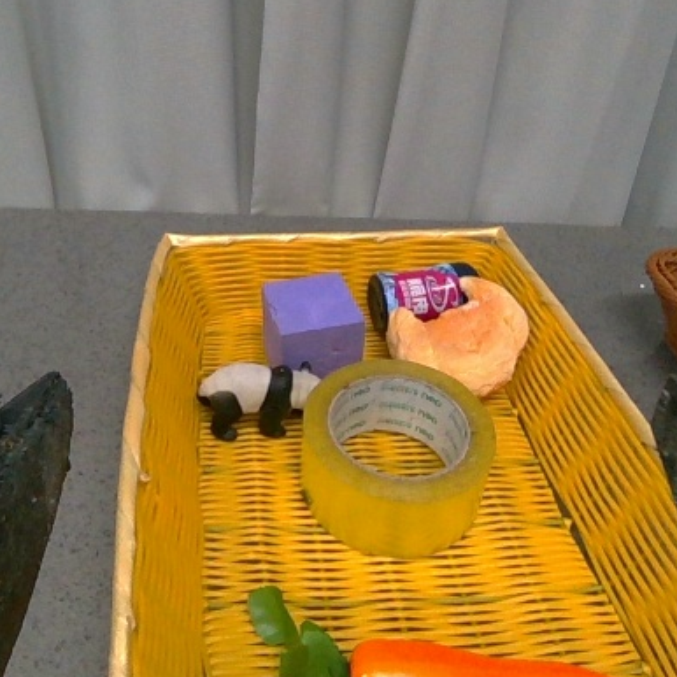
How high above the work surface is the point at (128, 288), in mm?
0
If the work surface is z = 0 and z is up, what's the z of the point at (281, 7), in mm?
210
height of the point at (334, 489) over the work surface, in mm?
43
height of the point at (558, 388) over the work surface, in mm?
42
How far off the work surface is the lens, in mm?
345
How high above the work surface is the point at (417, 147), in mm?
82
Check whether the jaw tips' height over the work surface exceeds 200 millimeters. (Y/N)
Y.
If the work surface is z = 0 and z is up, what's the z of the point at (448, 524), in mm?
33
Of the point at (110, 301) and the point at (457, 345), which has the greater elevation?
point at (457, 345)
